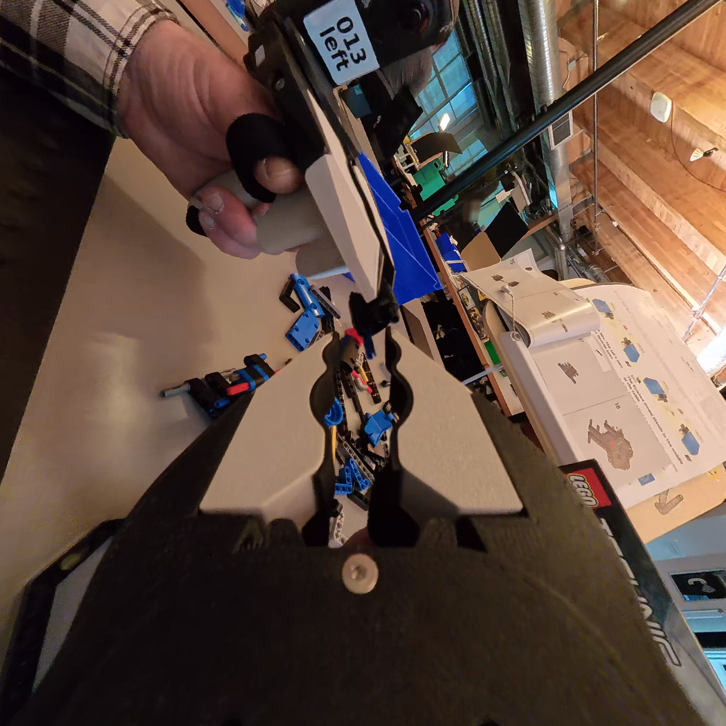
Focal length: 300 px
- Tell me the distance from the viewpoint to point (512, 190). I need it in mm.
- 2144 mm.
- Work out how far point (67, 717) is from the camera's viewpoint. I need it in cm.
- 3.7 cm.
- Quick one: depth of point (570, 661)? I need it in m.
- 0.041 m.
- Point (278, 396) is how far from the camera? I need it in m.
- 0.092 m.
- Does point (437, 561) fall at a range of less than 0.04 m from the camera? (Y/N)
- N.
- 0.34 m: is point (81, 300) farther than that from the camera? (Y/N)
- N.
